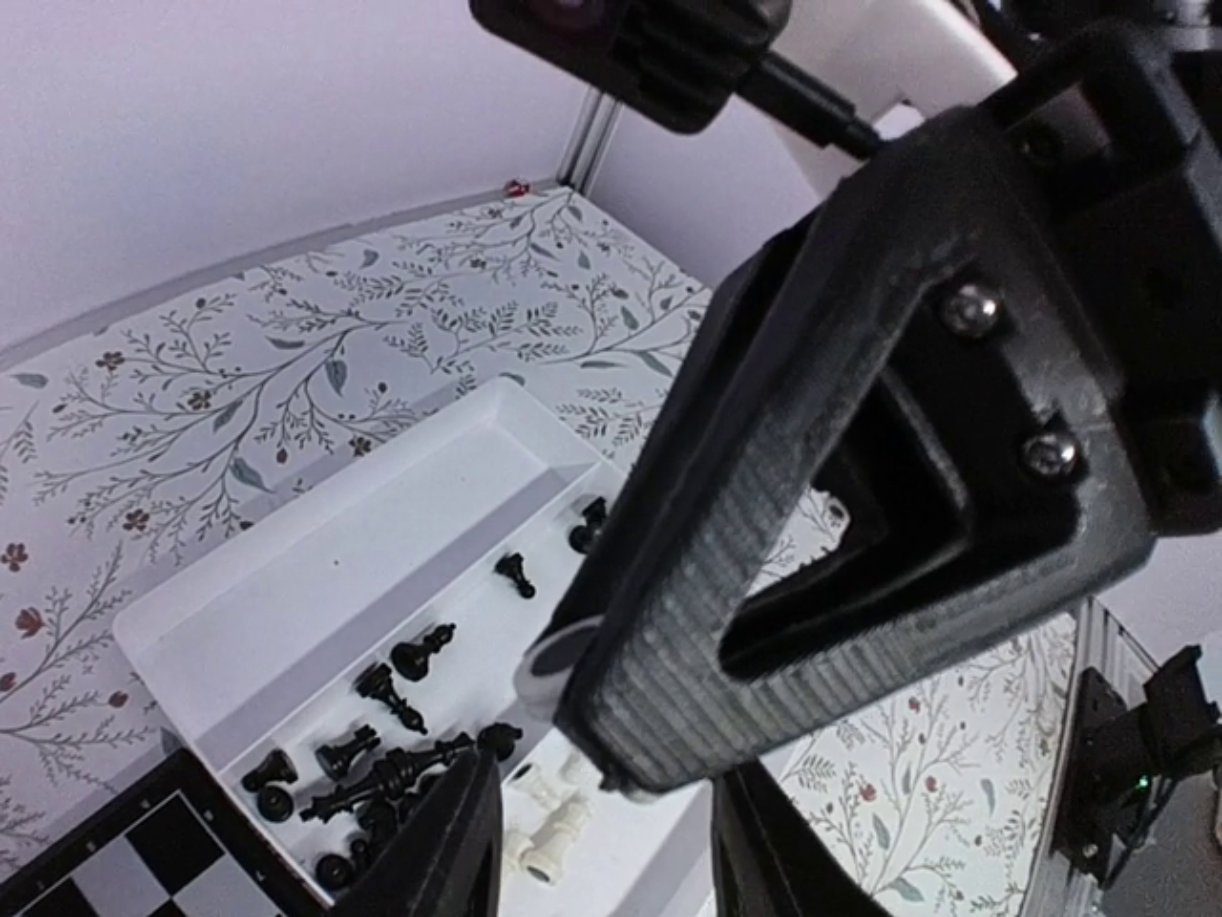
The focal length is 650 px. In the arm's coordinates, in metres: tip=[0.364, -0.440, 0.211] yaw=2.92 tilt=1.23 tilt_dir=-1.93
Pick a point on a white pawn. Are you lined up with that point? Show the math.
White pawn: pixel (562, 830)
Where the gripper would land, going straight down: (608, 779)
Offset right in the picture ≈ 0.051 m (measured parallel to the ground, though from here the point appears left of the landing spot)
Offset up in the picture ≈ 0.027 m (measured parallel to the ground, though from here the point appears below the landing spot)
Picture right, in the arm's axes = (cos(yaw), sin(yaw)) = (cos(2.92), sin(2.92)) = (-0.976, 0.220)
Picture up, in the arm's axes = (-sin(yaw), cos(yaw)) = (-0.220, -0.976)
Move = offset right × picture right + offset up × picture up = 0.051 × (-0.976, 0.220) + 0.027 × (-0.220, -0.976) = (-0.056, -0.015) m
Target = tip + move = (0.364, -0.440) + (-0.056, -0.015) = (0.308, -0.455) m
Length of the move = √((-0.056)² + (-0.015)²) = 0.058 m
Lined up (within 0.02 m)? 0.058 ≥ 0.02, so no
